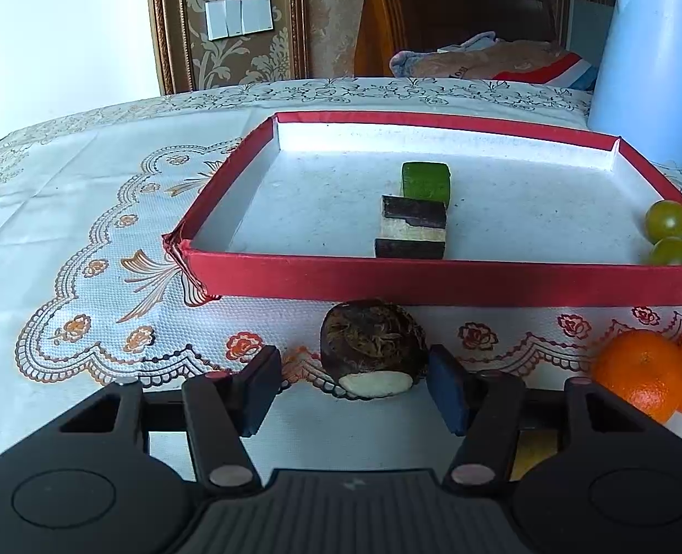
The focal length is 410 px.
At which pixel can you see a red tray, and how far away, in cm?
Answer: [446, 282], 18 cm
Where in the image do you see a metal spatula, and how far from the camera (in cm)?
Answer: not in this picture
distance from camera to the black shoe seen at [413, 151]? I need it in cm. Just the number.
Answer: not in frame
